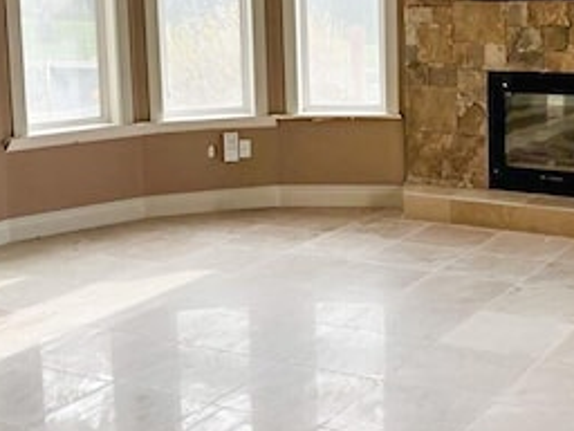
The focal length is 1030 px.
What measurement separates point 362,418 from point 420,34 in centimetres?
341

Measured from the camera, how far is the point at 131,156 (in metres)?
6.75

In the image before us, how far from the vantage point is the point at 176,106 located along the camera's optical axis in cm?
683

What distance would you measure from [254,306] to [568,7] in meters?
2.65

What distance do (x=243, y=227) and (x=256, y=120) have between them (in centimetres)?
77

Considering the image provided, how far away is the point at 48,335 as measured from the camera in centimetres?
480

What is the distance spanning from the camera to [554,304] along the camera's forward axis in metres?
4.89

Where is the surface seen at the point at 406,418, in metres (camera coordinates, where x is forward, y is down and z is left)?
(3.77, 0.72, -0.43)

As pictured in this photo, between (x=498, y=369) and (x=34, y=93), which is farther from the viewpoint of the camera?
(x=34, y=93)

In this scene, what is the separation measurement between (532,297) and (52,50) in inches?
129

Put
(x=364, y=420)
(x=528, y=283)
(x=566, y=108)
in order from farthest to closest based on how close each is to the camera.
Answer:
1. (x=566, y=108)
2. (x=528, y=283)
3. (x=364, y=420)

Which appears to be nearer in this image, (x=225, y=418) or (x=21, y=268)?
(x=225, y=418)

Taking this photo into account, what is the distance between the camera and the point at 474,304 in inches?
195

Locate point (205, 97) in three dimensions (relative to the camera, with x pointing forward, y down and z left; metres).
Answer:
(6.85, -0.78, 0.53)

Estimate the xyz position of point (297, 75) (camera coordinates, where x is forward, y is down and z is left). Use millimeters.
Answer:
(6848, -932, -67)

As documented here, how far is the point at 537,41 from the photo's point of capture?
243 inches

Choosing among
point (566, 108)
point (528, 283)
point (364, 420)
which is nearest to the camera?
point (364, 420)

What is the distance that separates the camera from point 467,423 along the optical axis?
3708mm

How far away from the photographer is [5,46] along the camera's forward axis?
6.15 m

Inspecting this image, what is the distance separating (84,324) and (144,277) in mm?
727

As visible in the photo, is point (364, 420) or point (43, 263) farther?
point (43, 263)

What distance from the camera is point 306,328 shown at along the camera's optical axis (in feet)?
15.5

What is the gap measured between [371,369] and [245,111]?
3021 millimetres
